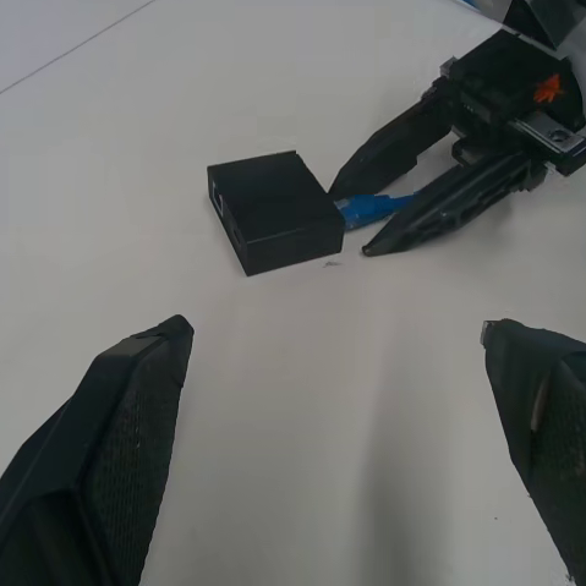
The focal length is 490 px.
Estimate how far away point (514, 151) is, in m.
0.19
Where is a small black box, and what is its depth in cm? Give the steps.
Location: (280, 219)
Edge pixels: (223, 223), (327, 195)
Size in pixels = √((327 - 223)² + (223 - 195)²) = 108 px
Physical size ≈ 4.5 cm
Depth = focal length · physical size / size in pixels = 490 · 4.5 / 108 = 20.4 cm
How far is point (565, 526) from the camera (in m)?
0.07
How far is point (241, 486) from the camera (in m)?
0.14
